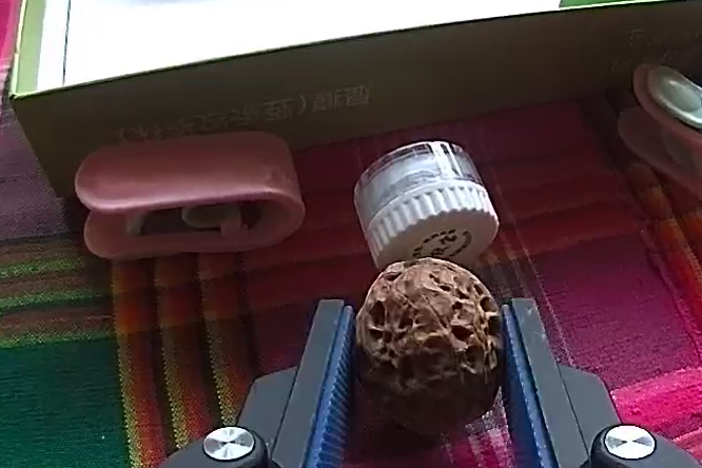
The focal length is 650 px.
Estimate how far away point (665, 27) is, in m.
0.169
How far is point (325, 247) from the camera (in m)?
0.145
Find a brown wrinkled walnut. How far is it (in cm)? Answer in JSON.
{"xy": [426, 329], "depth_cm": 10.3}
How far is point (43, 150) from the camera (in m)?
0.127
